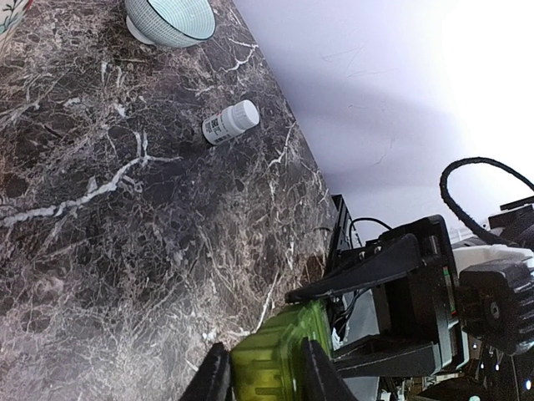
[INFO] Cam-frame end effector up/down to face the lid at pixel (245,114): Up.
[INFO] TCP correction for the white labelled bottle: Left by 0.040 metres, then up by 0.041 metres.
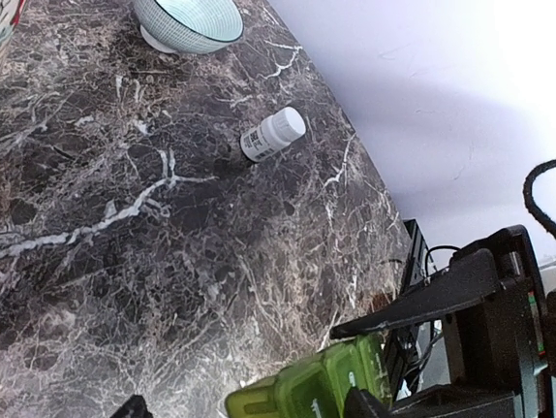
[INFO] Cam-frame end effector up/down to face the white labelled bottle: Up.
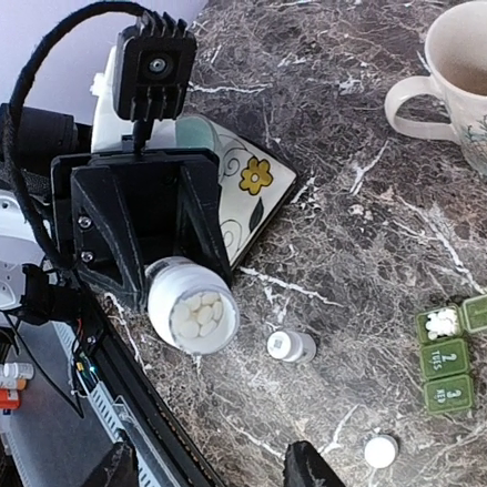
[INFO] Cam-frame end effector up/down to face the white pill bottle: Up.
